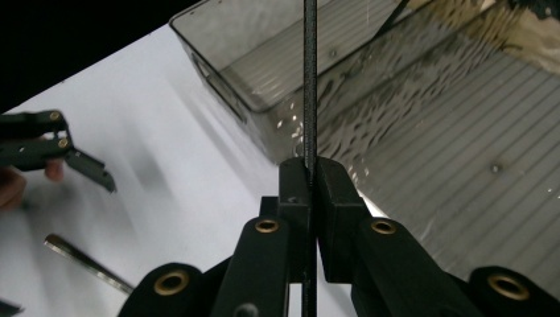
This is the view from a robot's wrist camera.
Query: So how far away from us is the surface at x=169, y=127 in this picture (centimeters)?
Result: Roughly 30.0 cm
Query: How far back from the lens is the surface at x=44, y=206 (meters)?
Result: Roughly 0.276 m
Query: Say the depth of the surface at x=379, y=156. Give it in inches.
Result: Roughly 9.4 in
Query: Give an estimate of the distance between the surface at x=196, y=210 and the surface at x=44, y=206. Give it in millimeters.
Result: Roughly 160 mm
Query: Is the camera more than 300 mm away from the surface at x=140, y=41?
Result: Yes
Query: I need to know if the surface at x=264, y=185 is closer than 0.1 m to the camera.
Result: No
